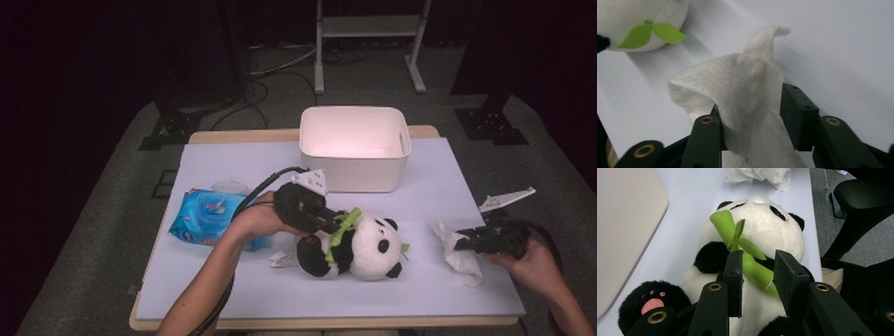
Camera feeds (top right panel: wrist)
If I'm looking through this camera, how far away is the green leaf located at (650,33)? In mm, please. 151 millimeters.
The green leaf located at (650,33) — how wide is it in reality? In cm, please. 1.8 centimeters.
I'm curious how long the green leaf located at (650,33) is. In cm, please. 3.4 centimeters.
